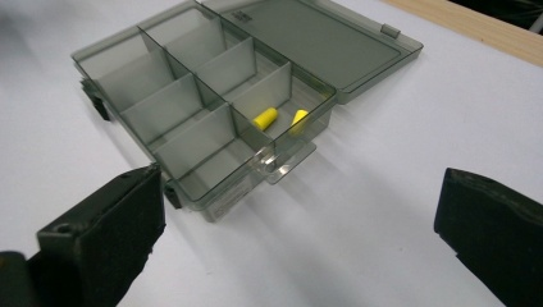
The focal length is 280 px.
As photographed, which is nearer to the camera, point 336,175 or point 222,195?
point 222,195

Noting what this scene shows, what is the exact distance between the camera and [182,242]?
19.0cm

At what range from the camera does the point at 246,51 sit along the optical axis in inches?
9.82

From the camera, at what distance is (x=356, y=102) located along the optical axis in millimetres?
252

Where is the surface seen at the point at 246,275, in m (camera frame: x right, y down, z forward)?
(-0.016, 0.078, 0.176)

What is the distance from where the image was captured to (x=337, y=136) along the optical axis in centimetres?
23.3

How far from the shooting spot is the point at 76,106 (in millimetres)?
269

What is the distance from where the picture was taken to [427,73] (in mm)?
268

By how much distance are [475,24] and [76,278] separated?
0.42 meters

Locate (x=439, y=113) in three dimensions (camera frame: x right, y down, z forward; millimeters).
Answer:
(146, -35, 240)

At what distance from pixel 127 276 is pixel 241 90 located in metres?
0.22

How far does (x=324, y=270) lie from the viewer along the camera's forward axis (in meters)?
0.18

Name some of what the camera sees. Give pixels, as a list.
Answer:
- box (206,108)

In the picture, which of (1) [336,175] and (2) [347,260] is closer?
(2) [347,260]

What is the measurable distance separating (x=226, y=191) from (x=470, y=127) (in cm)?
20.5

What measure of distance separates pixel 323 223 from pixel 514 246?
5.24 inches

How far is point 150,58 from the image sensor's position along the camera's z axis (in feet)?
0.79

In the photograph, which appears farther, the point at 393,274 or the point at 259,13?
the point at 259,13
